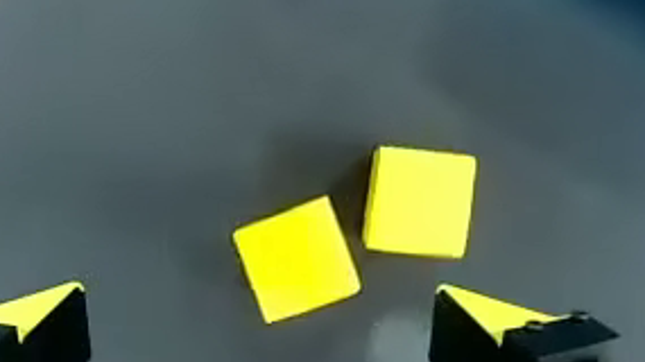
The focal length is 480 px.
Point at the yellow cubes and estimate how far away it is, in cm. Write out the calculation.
Location: (297, 261)
Edge pixels: (248, 280), (347, 242)
Size in pixels = sqrt((347 - 248)^2 + (280 - 242)^2) = 106 px
True size ≈ 3.2 cm
Depth = focal length * true size / size in pixels = 480 * 3.2 / 106 = 14.5 cm
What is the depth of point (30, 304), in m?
0.087
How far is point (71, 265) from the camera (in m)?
0.178
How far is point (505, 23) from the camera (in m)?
0.166
